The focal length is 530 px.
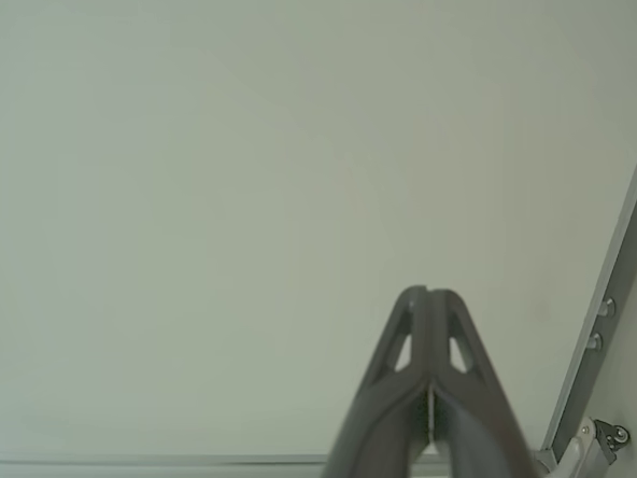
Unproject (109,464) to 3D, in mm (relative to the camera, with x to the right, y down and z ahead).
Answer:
(-413, 452, 1114)

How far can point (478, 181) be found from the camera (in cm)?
77.9

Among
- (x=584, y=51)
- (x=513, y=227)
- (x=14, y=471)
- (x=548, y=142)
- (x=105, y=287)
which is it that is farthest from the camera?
(x=14, y=471)

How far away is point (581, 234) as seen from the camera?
80.6 cm

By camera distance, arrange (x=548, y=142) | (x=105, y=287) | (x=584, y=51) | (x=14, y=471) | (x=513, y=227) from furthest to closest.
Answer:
(x=14, y=471) > (x=105, y=287) > (x=513, y=227) > (x=548, y=142) > (x=584, y=51)

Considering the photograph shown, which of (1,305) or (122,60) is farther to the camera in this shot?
(1,305)

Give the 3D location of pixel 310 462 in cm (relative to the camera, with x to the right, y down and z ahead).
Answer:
(-1.6, 46.2, 109.1)

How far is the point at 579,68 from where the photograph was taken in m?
0.683

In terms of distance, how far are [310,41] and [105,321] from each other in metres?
0.581

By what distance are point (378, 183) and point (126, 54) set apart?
372 millimetres

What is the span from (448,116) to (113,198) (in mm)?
504

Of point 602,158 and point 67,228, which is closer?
point 602,158

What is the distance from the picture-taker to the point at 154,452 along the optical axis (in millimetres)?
1116

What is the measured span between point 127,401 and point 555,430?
2.804 ft

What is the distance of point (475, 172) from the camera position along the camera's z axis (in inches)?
30.40

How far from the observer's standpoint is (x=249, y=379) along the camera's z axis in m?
1.004

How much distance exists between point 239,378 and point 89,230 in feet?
1.186

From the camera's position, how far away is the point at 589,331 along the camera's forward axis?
900 mm

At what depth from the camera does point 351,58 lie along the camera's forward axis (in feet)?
2.336

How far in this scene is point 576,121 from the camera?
719 mm

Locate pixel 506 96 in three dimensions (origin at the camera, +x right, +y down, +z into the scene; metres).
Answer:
(0.262, -0.201, 0.713)

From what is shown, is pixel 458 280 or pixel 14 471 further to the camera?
pixel 14 471

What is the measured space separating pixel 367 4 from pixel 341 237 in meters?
0.340
